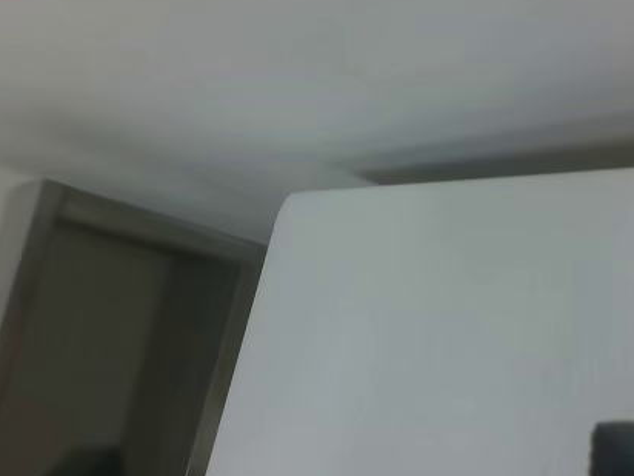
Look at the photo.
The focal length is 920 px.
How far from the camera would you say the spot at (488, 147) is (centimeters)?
Approximately 66.2 cm.

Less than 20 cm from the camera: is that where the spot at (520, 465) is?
Nope.

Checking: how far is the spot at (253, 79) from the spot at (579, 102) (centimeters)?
Approximately 23.0 cm.

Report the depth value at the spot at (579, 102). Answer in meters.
Approximately 0.519 m.

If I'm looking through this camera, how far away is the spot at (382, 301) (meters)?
Approximately 0.645 m.

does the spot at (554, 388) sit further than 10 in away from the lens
Yep.

